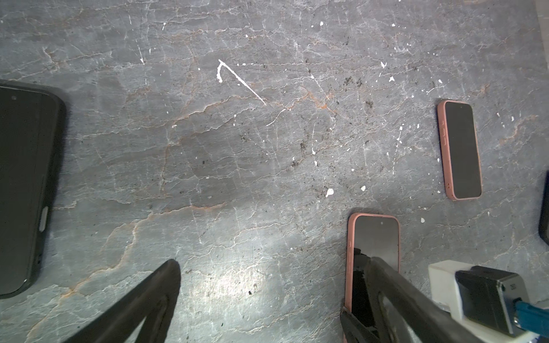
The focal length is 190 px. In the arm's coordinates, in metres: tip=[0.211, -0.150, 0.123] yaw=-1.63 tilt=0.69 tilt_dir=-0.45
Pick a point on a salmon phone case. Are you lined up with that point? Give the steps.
Salmon phone case: pixel (441, 109)
Going straight down, the gripper lands at: (239, 233)
Offset right in the image ≈ 0.316 m
Offset up in the image ≈ 0.165 m
Image right, in the arm's axes = (cos(yaw), sin(yaw)) = (cos(-1.63), sin(-1.63)) = (-0.059, -0.998)
Image up, in the arm's axes = (-sin(yaw), cos(yaw)) = (0.998, -0.059)
Move = offset right × image right + offset up × image up = 0.316 × (-0.059, -0.998) + 0.165 × (0.998, -0.059) = (0.146, -0.325) m
Target = tip + move = (0.211, -0.150) + (0.146, -0.325) = (0.357, -0.475) m
Length of the move = √(0.146² + (-0.325)²) = 0.356 m
Lined up (within 0.02 m)? 0.356 ≥ 0.02, so no
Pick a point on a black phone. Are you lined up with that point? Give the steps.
Black phone: pixel (456, 120)
Going straight down, the gripper lands at: (239, 233)
Offset right in the image ≈ 0.344 m
Offset up in the image ≈ 0.149 m
Image right, in the arm's axes = (cos(yaw), sin(yaw)) = (cos(-1.63), sin(-1.63)) = (-0.059, -0.998)
Image up, in the arm's axes = (-sin(yaw), cos(yaw)) = (0.998, -0.059)
Move = offset right × image right + offset up × image up = 0.344 × (-0.059, -0.998) + 0.149 × (0.998, -0.059) = (0.128, -0.352) m
Target = tip + move = (0.211, -0.150) + (0.128, -0.352) = (0.339, -0.502) m
Length of the move = √(0.128² + (-0.352)²) = 0.375 m
Lined up (within 0.02 m)? 0.375 ≥ 0.02, so no
